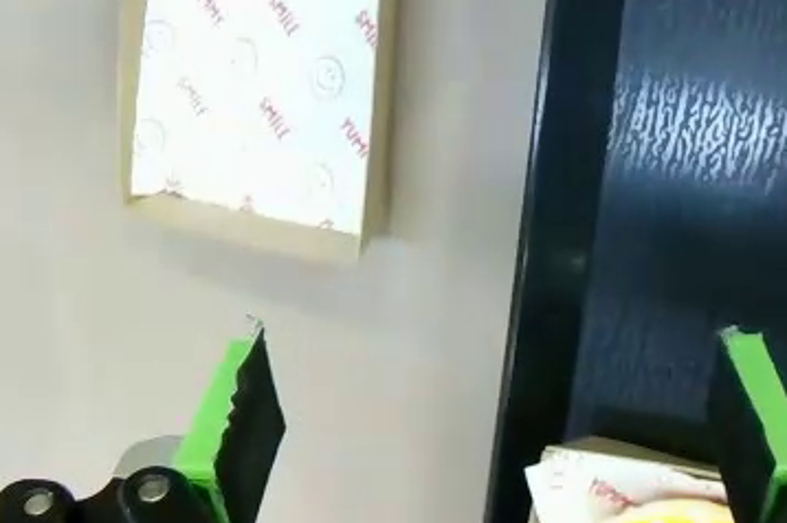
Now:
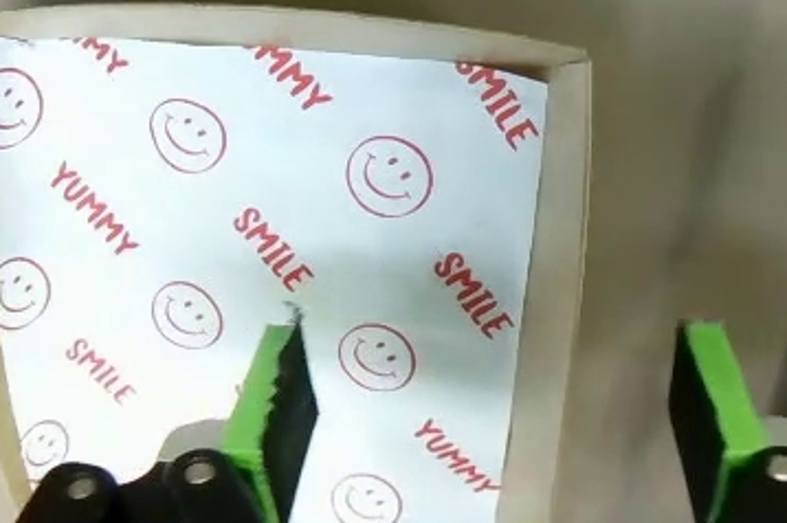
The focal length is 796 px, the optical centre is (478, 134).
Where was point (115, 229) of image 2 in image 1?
[215, 12]
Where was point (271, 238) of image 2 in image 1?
[284, 9]
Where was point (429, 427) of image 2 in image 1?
[347, 122]
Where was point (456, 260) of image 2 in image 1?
[364, 14]
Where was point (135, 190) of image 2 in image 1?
out of view
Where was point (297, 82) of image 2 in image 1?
out of view
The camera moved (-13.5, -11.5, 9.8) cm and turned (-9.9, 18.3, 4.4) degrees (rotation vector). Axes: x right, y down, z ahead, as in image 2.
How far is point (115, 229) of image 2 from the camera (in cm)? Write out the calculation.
Match in image 1: (215, 12)
Lens distortion: too large to triangulate
Depth by eye: about 16.6 cm
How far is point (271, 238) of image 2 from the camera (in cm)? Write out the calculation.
Match in image 1: (284, 9)
Lens distortion: small
Without the rotation = (284, 9) rotated by (9.9, -18.3, -4.4) degrees = (-55, -140)
Disparity in y = -140 - 238 = -378 px
Pixels from centre = -140 - 134 = -274 px
Depth = (focal length * move down - pixels from centre * move ahead) / disparity = (796 * (-11.5) - (-274) * 9.8) / (-378) = (-9154 - (-2685.2)) / (-378) = -6468.8 / (-378) = 17.1 cm
